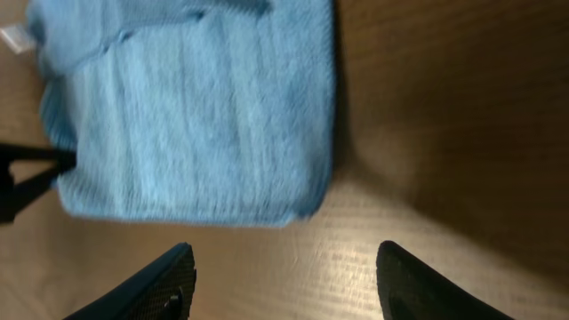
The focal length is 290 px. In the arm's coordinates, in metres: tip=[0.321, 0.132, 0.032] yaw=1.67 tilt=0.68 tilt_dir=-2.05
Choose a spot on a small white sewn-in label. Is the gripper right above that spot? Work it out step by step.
Small white sewn-in label: pixel (22, 47)
Where the gripper would land: (335, 229)
Error right in the image ≈ -0.382 m
Error up in the image ≈ 0.140 m
Image right, in the arm's axes = (cos(yaw), sin(yaw)) = (cos(1.67), sin(1.67)) = (-0.099, 0.995)
Image up, in the arm's axes = (-sin(yaw), cos(yaw)) = (-0.995, -0.099)
Move = error right * image right + error up * image up = -0.382 * (-0.099, 0.995) + 0.140 * (-0.995, -0.099) = (-0.101, -0.394) m
New position = tip + move = (0.321, 0.132) + (-0.101, -0.394) = (0.220, -0.262) m
Length of the move = sqrt((-0.101)^2 + (-0.394)^2) = 0.407 m
Lined up (within 0.02 m)? 0.407 >= 0.02, so no
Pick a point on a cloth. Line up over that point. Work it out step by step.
Cloth: pixel (190, 93)
Where the gripper would land: (335, 229)
Error right in the image ≈ -0.094 m
Error up in the image ≈ 0.067 m
Image right, in the arm's axes = (cos(yaw), sin(yaw)) = (cos(1.67), sin(1.67)) = (-0.099, 0.995)
Image up, in the arm's axes = (-sin(yaw), cos(yaw)) = (-0.995, -0.099)
Move = error right * image right + error up * image up = -0.094 * (-0.099, 0.995) + 0.067 * (-0.995, -0.099) = (-0.057, -0.100) m
New position = tip + move = (0.321, 0.132) + (-0.057, -0.100) = (0.264, 0.032) m
Length of the move = sqrt((-0.057)^2 + (-0.100)^2) = 0.115 m
Lined up before the move (within 0.02 m)? 0.115 >= 0.02, so no
